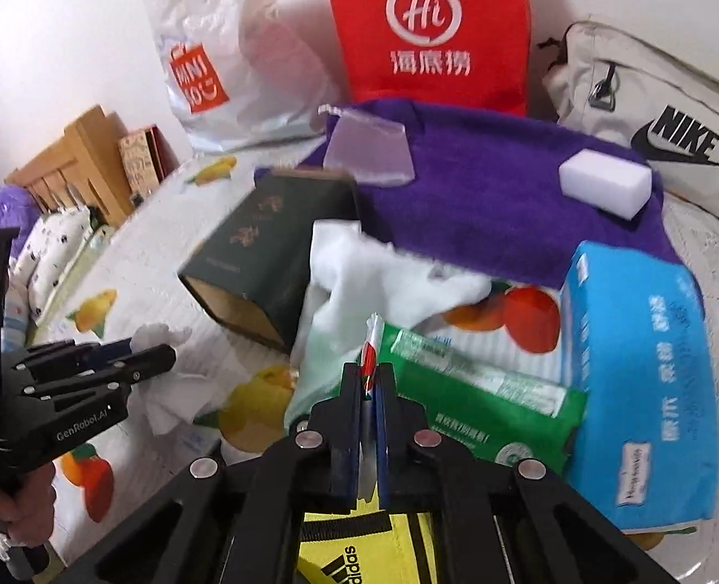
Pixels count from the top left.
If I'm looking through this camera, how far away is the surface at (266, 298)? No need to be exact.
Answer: 18 centimeters
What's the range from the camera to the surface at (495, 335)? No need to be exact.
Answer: 20 centimeters
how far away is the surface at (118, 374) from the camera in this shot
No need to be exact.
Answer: 15 centimeters
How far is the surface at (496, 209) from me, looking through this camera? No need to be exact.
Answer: 26 centimeters
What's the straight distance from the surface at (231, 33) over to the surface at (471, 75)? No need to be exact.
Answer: 27 centimeters
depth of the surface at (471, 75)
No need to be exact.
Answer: 31 centimeters
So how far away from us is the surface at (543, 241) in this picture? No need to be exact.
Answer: 19 centimeters
